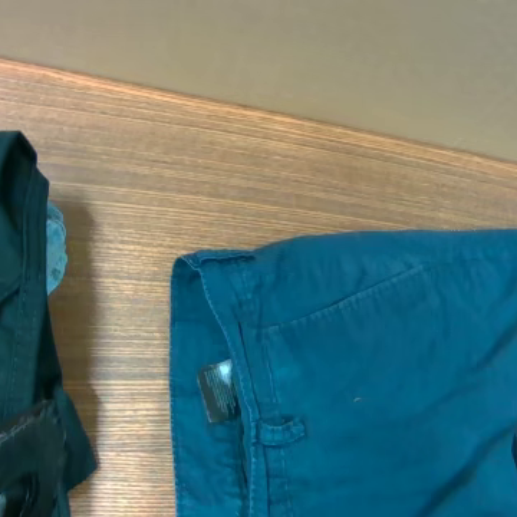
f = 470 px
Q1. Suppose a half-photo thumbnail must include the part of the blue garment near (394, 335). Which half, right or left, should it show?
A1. right

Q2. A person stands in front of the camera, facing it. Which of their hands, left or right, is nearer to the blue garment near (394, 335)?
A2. left

